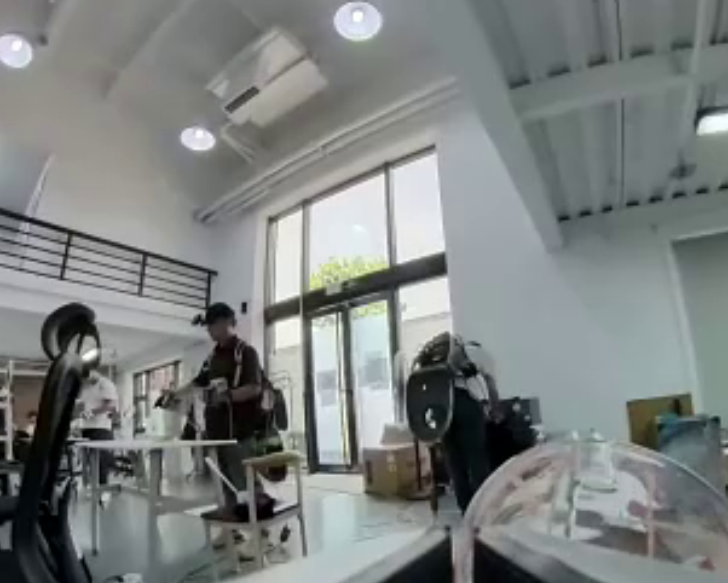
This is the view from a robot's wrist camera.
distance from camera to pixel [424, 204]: 198.2 inches
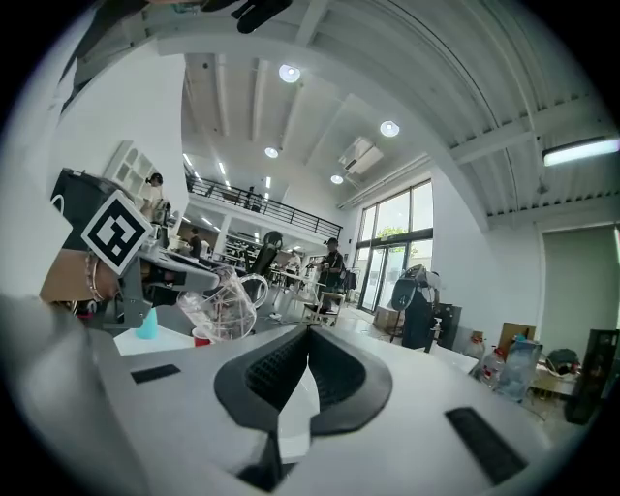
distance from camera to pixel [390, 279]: 167.9 inches
